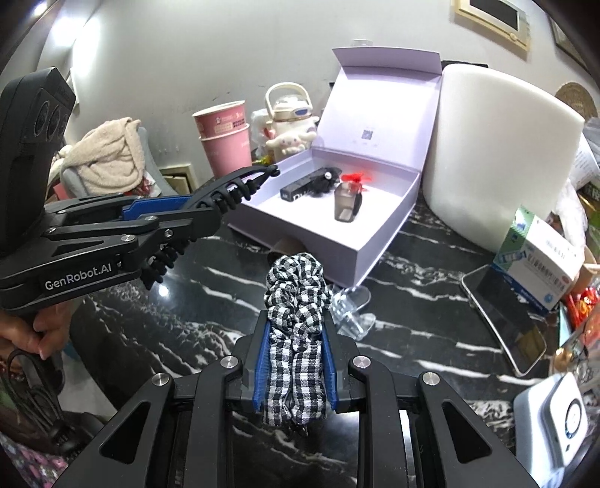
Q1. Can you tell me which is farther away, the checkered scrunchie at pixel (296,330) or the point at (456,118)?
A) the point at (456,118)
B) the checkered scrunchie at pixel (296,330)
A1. A

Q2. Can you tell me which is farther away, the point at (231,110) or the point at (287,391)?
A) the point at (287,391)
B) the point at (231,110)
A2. B

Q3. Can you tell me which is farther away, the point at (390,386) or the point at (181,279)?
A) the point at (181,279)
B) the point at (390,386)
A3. A

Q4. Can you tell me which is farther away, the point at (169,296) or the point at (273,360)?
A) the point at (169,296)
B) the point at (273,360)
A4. A

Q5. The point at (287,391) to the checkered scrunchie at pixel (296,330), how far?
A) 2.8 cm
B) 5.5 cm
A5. A

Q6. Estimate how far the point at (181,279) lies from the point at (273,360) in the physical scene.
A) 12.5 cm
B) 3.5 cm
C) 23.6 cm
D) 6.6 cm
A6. C

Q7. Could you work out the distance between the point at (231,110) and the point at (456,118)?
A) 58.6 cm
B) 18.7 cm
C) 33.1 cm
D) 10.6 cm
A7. C

